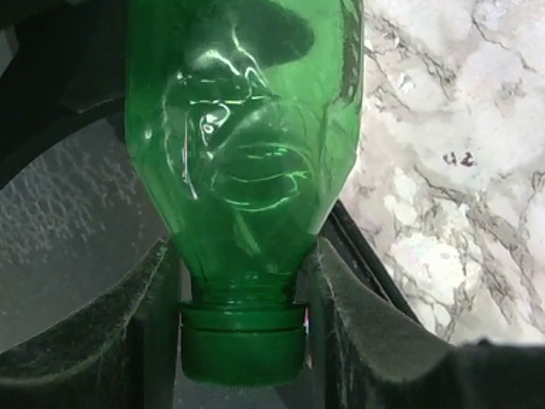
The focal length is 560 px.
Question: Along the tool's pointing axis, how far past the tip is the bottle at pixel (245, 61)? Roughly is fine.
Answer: In the pointing direction, the distance still to close between the jaws and the bottle is 18 millimetres.

